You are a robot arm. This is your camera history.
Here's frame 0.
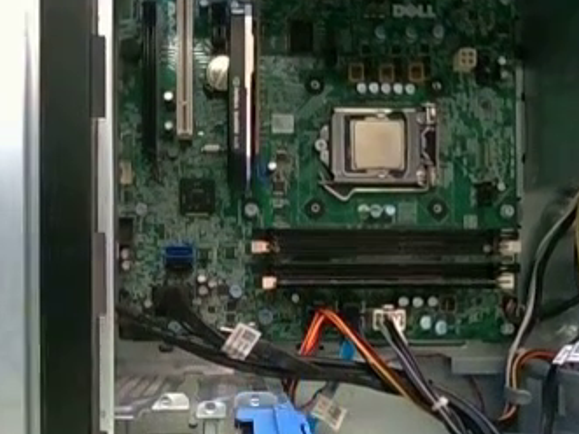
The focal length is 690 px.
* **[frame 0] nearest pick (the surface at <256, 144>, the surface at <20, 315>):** the surface at <256, 144>
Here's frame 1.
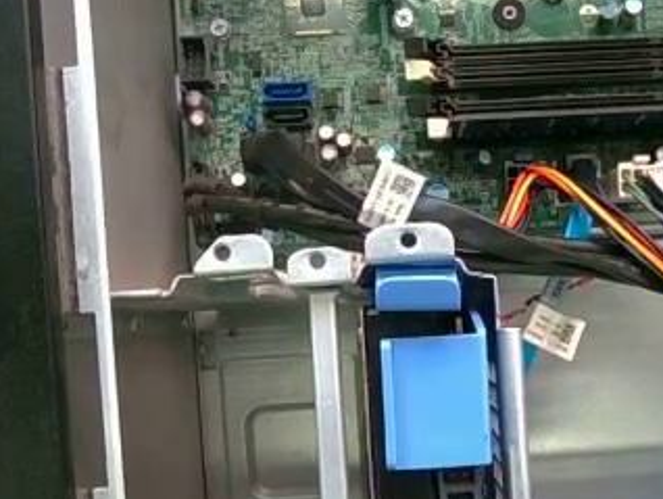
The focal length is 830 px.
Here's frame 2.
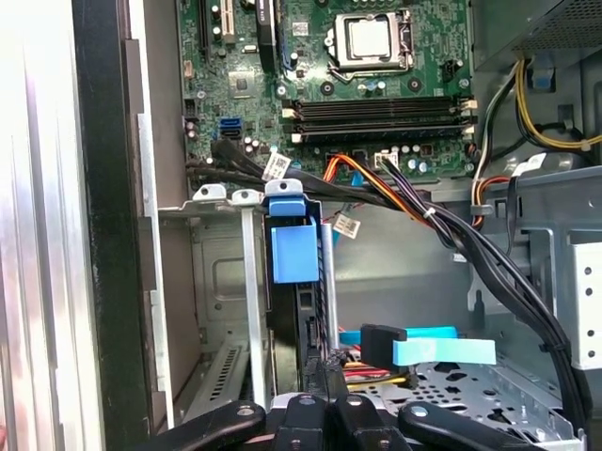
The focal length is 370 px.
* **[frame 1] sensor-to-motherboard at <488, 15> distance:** 0.307 meters
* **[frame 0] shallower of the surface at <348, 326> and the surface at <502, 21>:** the surface at <348, 326>
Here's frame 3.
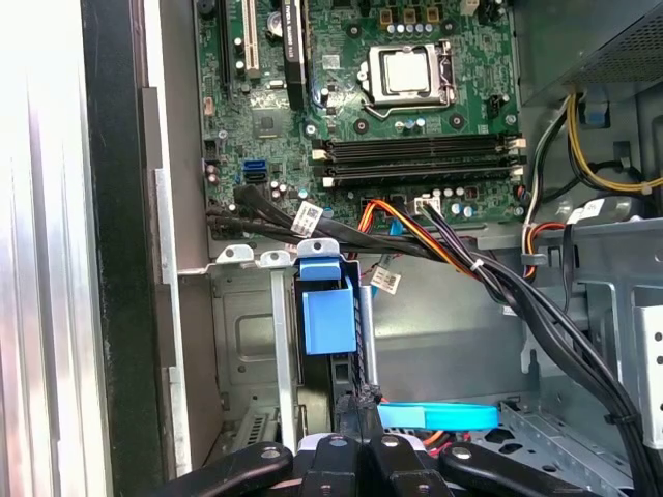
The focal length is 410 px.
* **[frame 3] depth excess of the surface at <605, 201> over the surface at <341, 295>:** 0.075 meters
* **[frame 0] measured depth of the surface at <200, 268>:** 0.412 meters
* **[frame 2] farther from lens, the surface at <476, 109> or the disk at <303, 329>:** the surface at <476, 109>
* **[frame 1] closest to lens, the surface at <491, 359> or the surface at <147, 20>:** the surface at <491, 359>
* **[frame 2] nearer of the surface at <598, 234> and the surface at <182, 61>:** the surface at <598, 234>
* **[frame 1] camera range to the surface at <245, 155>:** 0.280 meters
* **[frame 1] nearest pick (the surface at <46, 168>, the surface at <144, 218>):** the surface at <46, 168>
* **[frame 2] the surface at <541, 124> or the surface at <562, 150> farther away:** the surface at <541, 124>
